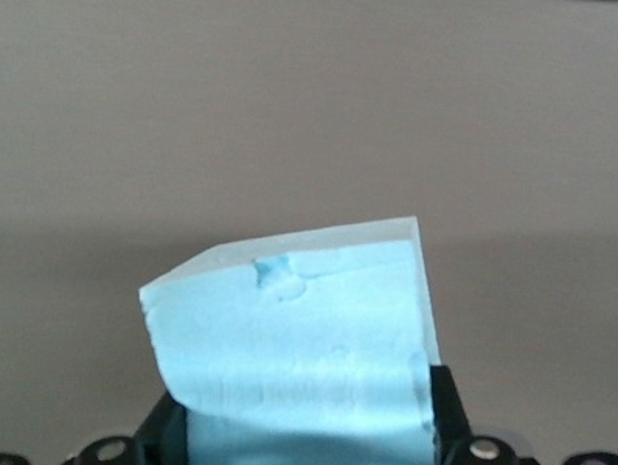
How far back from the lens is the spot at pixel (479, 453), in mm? 115 millimeters.
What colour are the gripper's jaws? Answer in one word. Black
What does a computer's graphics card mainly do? It mainly processes and produces the images shown on the screen.
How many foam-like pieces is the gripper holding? The gripper is holding one piece.
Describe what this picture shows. A light blue, foam-like block with a chipped edge is held between two black gripper jaws in front of a plain greyish-brown surface.
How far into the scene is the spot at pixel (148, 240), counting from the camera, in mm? 328 millimeters.
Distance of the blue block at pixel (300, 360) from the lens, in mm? 126 millimeters.
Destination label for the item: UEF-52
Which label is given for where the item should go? The item should go to UEF-52.
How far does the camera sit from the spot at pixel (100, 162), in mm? 322 millimeters.
